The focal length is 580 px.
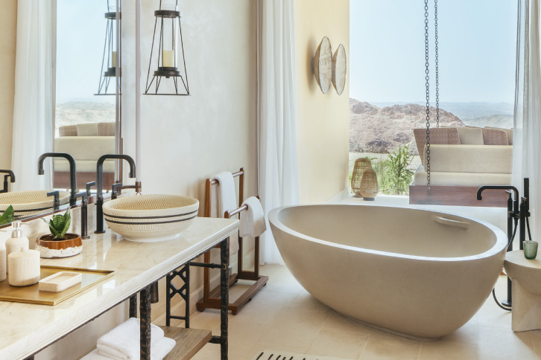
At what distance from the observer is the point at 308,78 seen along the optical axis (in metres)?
5.76

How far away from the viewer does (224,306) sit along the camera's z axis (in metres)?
2.77

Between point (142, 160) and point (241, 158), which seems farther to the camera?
point (241, 158)

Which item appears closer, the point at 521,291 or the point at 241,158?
the point at 521,291

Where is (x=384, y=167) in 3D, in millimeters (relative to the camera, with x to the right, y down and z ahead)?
(1856, -200, 9344)

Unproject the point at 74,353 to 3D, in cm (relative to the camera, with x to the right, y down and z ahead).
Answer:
(-84, 75, 260)

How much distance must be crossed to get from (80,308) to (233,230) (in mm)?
1124

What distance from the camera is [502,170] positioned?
6.65 metres

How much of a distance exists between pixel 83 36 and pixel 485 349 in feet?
8.25

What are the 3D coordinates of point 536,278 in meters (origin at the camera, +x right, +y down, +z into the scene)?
(1.47, 0.55, 3.14)

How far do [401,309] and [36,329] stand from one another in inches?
82.6

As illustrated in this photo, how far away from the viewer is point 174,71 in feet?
9.84

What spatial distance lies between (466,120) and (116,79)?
9626 mm

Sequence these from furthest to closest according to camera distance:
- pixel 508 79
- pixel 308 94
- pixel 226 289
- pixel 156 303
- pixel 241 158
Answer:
pixel 508 79, pixel 308 94, pixel 241 158, pixel 156 303, pixel 226 289

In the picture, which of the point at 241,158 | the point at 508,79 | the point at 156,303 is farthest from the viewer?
the point at 508,79

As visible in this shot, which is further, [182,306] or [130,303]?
[182,306]

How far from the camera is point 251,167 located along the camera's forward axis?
4.68 m

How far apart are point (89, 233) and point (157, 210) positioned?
1.44 ft

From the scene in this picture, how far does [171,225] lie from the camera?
7.38 feet

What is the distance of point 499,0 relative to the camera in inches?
411

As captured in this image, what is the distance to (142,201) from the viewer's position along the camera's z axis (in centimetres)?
257

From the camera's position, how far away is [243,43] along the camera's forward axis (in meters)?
4.42

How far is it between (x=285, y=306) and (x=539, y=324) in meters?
1.55
